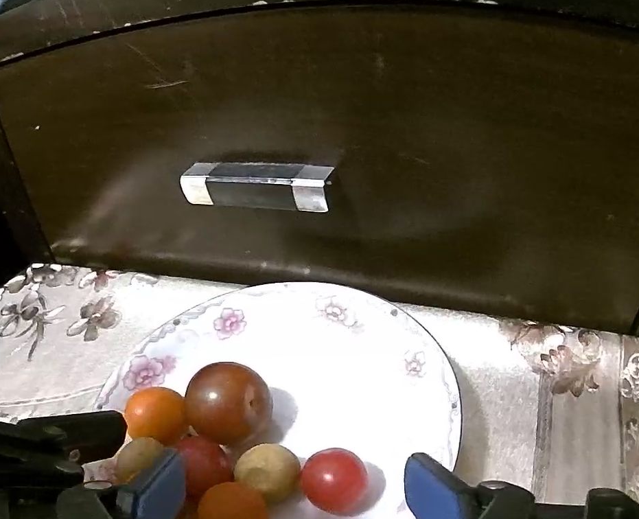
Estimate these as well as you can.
How much farther into the scene does pixel 273,232 lie than pixel 591,110?
=> 4.3 in.
What's the range from the camera to pixel 616,250?
=> 9.3 in.
Along the viewing direction, how far away is pixel 343,325?
=> 10.9 in.
Checking: how far is pixel 544,332 from my camera right now?
=> 10.5 in.
Quick one: depth of pixel 451,338?
=> 10.9 in.
Guess how far pixel 293,182 is from the lens.
=> 10.5 in.
